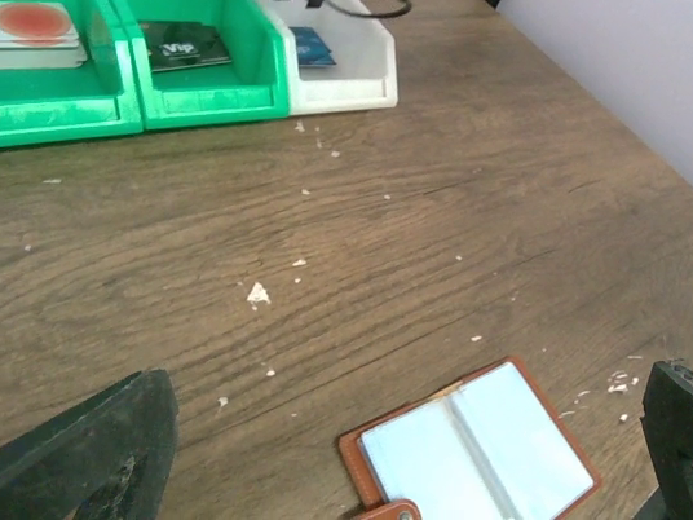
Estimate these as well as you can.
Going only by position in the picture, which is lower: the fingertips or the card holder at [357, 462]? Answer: the card holder at [357, 462]
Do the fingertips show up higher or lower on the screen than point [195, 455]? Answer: higher
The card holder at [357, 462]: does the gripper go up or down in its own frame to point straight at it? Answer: down
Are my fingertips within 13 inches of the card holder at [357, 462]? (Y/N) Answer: Y
